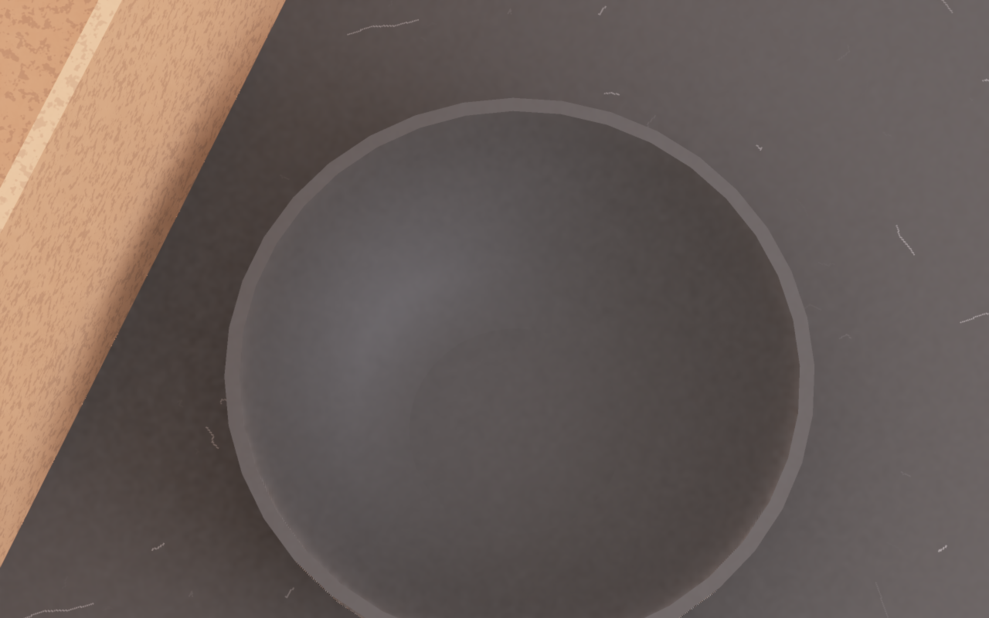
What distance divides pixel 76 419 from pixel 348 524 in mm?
68

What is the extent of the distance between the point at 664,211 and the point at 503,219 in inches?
1.44

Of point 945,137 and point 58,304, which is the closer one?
point 58,304

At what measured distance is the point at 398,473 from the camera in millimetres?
699

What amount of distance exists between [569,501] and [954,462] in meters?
0.085

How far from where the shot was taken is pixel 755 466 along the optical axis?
678mm

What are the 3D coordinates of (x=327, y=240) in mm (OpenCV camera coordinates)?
(-36, -15, 690)

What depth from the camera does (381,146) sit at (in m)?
0.678

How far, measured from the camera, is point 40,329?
0.648 metres

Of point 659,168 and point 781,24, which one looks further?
point 781,24

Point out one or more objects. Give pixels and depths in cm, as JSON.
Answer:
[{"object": "bowl", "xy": [519, 370], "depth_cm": 70.7}]

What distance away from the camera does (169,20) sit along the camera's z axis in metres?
0.647

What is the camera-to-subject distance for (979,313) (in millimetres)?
717

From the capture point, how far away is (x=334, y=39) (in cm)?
73.6

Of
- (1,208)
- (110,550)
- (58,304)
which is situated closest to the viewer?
(1,208)

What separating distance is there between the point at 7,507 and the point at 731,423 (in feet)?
0.507

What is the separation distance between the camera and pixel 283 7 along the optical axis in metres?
0.739

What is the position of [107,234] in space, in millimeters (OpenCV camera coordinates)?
(-80, -15, 669)
